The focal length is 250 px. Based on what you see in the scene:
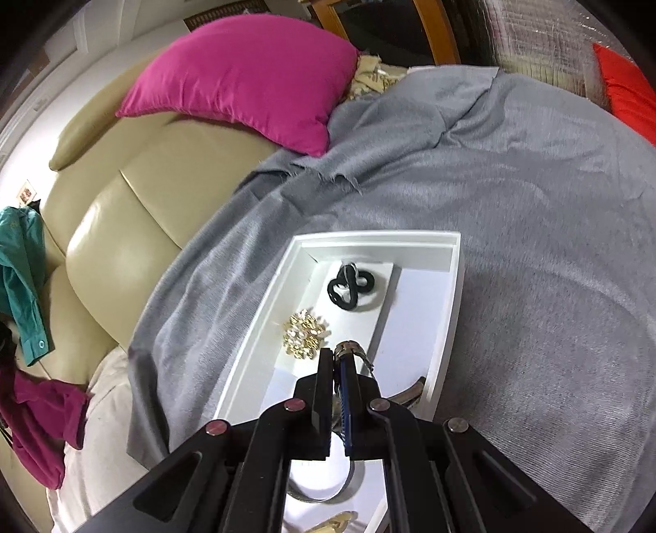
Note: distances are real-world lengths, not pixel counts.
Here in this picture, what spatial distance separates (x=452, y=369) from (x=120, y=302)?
456 millimetres

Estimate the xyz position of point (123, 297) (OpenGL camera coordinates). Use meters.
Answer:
(-0.337, -0.014, -0.306)

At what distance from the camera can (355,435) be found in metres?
0.069

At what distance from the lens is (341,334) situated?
6.94 inches

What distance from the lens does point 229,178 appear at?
13.25 inches

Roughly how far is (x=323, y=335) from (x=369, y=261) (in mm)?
65

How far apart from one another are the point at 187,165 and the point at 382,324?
1.212 ft

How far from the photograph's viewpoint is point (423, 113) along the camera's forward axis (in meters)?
0.298

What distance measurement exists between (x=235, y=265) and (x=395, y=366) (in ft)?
0.734

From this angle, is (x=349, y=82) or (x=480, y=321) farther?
(x=349, y=82)

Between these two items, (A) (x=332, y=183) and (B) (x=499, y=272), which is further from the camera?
(A) (x=332, y=183)

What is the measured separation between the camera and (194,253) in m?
0.317

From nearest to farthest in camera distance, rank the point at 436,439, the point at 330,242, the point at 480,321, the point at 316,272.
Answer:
the point at 436,439, the point at 480,321, the point at 330,242, the point at 316,272

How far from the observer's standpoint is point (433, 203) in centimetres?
23.1

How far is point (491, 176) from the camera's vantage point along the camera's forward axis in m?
0.224

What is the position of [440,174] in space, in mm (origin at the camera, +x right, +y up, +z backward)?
(128, 135, -255)

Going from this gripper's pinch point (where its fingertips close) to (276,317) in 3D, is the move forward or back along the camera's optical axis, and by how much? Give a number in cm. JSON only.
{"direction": "forward", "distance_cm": 6.4}

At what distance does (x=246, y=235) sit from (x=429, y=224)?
21.1 centimetres

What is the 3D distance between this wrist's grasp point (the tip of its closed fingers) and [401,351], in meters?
0.049

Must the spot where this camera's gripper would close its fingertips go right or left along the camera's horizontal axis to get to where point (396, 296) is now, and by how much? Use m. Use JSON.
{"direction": "right", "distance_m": 0.044}

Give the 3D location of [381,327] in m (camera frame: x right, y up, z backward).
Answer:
(0.034, -0.026, -0.168)

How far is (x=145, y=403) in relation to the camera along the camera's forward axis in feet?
0.782

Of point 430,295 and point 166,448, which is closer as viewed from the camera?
point 430,295

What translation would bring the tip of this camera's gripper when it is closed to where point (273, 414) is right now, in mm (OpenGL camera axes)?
(-20, -5, 54)

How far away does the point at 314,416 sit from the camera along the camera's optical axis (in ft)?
0.261

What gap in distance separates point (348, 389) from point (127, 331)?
428 mm

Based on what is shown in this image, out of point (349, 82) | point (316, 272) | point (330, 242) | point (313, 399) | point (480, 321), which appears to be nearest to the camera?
point (313, 399)
